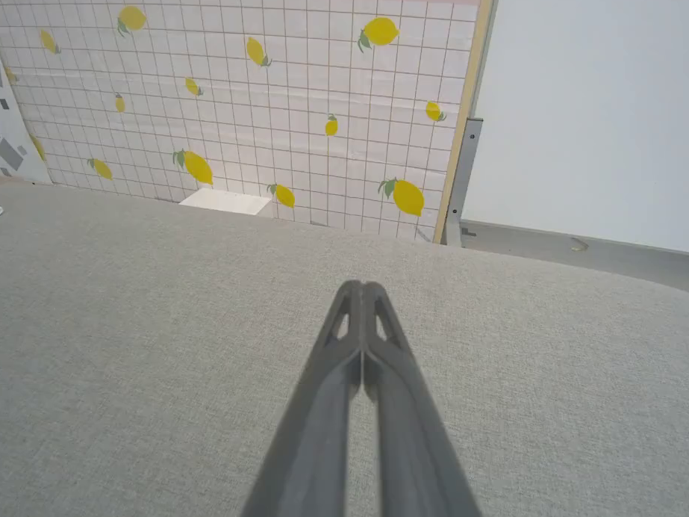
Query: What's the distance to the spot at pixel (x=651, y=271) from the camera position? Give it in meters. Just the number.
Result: 1.062
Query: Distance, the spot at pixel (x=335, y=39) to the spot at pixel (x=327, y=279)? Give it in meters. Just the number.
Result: 0.644
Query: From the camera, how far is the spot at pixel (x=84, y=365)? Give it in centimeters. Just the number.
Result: 26.7
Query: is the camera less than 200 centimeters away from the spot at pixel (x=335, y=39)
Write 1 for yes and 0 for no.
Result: 1
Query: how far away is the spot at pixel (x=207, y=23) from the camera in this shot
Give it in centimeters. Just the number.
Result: 82.3
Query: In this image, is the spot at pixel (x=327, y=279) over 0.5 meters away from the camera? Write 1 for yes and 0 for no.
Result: 0
